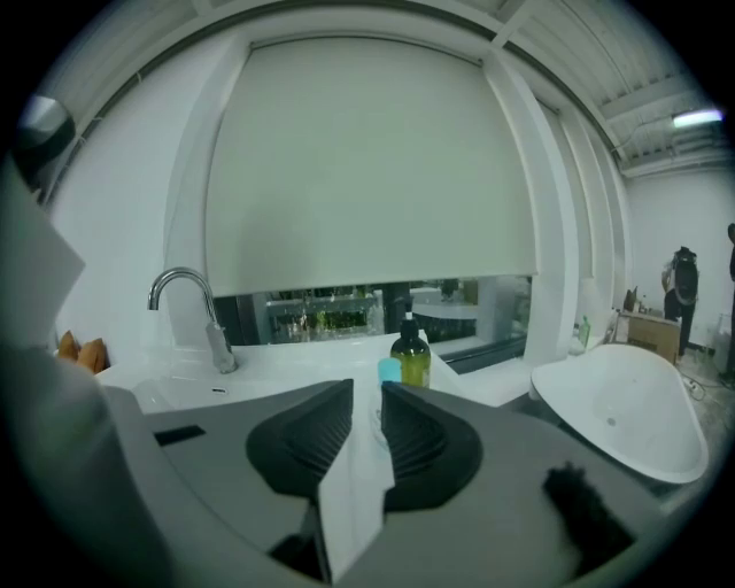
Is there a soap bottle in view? Yes
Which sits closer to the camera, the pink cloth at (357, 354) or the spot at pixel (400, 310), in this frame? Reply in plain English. This image doesn't seem to have a pink cloth in it.
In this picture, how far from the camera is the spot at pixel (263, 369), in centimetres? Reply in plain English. The distance between the lens and the spot at pixel (263, 369) is 35 cm.
